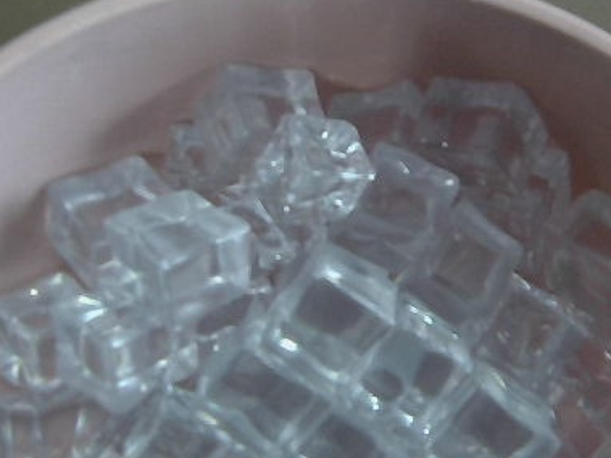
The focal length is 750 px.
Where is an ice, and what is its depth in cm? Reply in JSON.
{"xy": [20, 316], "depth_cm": 17.2}
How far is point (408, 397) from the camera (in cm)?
16.8
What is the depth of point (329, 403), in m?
0.167
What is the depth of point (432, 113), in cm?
17.9
